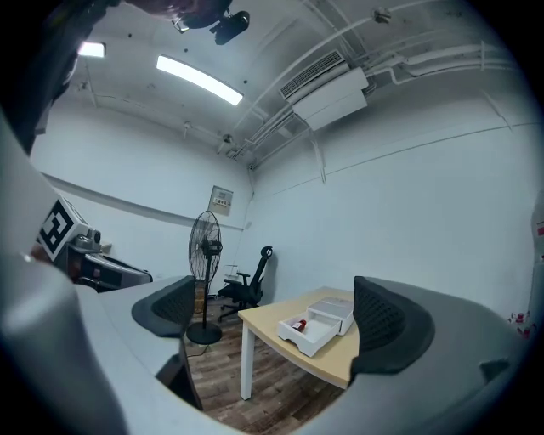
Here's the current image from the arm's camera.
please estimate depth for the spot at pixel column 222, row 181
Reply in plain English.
The spot at pixel column 222, row 181 appears at a camera distance of 8 feet.
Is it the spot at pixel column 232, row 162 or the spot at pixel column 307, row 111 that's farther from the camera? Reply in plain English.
Of the spot at pixel column 232, row 162 and the spot at pixel column 307, row 111, the more distant from the viewpoint is the spot at pixel column 232, row 162.
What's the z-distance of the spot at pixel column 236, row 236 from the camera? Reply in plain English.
The depth at the spot at pixel column 236, row 236 is 8 feet.
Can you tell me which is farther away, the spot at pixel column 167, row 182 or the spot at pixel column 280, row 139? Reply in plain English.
Between the spot at pixel column 167, row 182 and the spot at pixel column 280, row 139, the greater distance from the camera belongs to the spot at pixel column 280, row 139.
